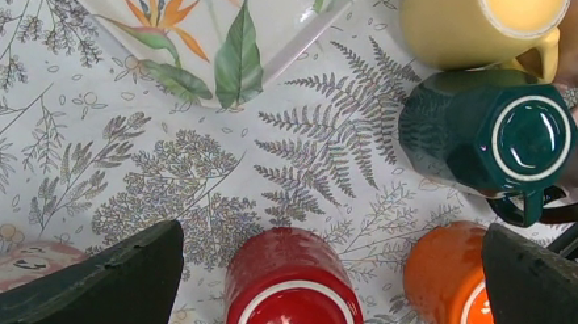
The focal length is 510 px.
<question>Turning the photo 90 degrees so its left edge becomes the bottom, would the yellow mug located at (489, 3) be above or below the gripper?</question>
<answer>above</answer>
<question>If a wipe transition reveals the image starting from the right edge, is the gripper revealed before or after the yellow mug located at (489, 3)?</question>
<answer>after</answer>
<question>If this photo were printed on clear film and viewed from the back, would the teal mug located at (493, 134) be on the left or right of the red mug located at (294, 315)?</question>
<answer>left</answer>
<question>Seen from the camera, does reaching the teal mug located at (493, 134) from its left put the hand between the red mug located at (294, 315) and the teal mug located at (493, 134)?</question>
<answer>yes</answer>
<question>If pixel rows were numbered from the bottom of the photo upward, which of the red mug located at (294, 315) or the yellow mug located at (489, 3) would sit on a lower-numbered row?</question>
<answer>the red mug</answer>
